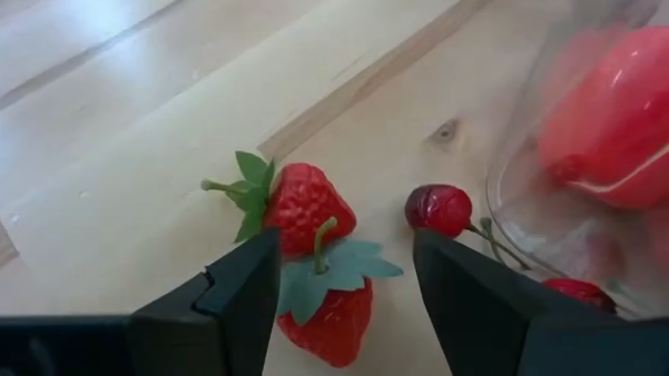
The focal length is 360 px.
how far forward along the approach axis is the small red fruit near (438, 208) relative to the finger tips
No need to be exact.
~0.02 metres.
What horizontal-and-vertical displacement aligns the gripper with the small red fruit near (438, 208)? No need to be exact.
Right by 0.03 metres; up by 0.00 metres.
Tell me the gap between the fingertips and the red strawberry near (306, 203). No need to be exact.
~0.02 metres.
